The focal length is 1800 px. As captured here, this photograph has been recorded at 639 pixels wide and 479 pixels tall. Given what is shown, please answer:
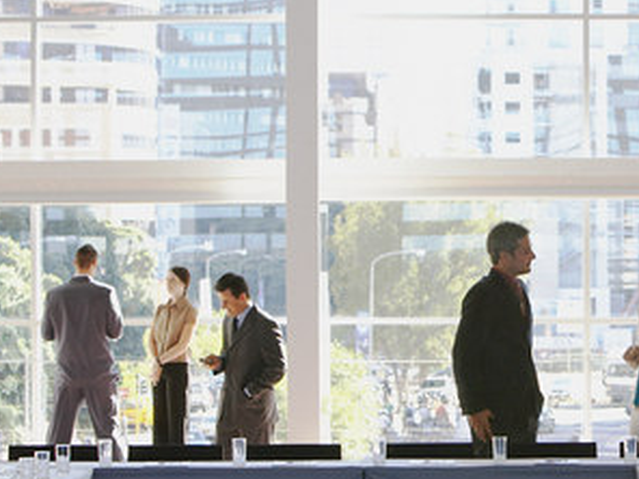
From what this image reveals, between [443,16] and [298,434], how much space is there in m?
3.80

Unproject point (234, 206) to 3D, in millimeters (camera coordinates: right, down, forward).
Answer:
(-717, -283, 15269)

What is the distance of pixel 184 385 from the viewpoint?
1285cm

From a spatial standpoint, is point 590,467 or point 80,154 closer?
point 590,467

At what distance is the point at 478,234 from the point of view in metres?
15.2

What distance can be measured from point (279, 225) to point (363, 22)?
1894 mm

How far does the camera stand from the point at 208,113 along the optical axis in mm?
15280

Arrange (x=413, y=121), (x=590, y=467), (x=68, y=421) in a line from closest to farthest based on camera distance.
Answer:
(x=590, y=467) → (x=68, y=421) → (x=413, y=121)

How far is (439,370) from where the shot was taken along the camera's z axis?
15206 mm

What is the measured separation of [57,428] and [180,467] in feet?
13.4

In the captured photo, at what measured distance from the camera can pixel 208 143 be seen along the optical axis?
15.3 metres

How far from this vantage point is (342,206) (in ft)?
49.9

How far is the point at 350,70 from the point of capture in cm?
1537

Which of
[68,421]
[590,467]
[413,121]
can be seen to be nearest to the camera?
[590,467]

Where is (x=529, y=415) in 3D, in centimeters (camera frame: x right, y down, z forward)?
(109, 91, 928)

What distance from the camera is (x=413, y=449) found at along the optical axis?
9.85m

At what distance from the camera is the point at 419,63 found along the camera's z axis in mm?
15376

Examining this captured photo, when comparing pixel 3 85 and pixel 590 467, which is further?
pixel 3 85

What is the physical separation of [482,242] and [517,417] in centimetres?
609

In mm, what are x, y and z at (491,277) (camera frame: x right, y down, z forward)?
(851, 188, 8909)

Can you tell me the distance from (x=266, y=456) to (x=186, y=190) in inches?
225

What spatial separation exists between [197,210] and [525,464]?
6.89 meters

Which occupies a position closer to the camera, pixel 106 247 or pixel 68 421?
pixel 68 421
